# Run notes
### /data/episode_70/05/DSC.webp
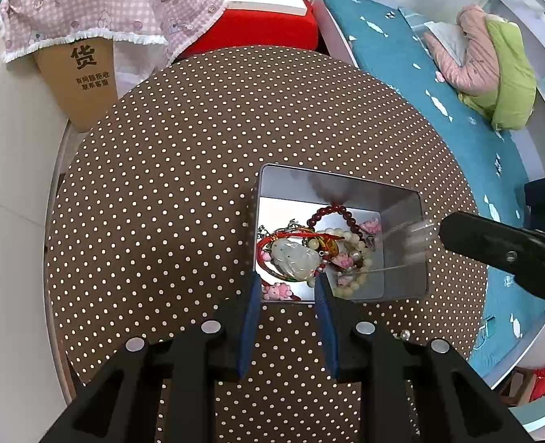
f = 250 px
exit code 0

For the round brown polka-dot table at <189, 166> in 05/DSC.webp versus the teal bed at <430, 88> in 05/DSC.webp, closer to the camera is the round brown polka-dot table.
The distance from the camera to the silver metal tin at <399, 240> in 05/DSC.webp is 210 millimeters.
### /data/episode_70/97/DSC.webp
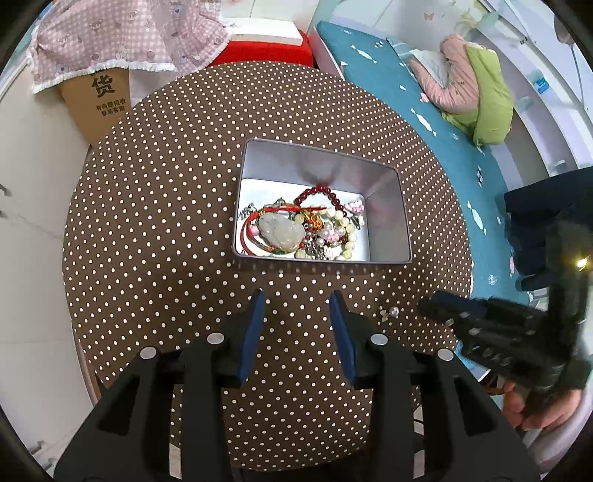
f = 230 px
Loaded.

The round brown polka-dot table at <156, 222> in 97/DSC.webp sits 185 millimeters from the camera.
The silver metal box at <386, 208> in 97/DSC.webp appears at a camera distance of 206 millimeters.
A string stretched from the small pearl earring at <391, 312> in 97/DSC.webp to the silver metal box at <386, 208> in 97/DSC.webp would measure 111 millimeters.
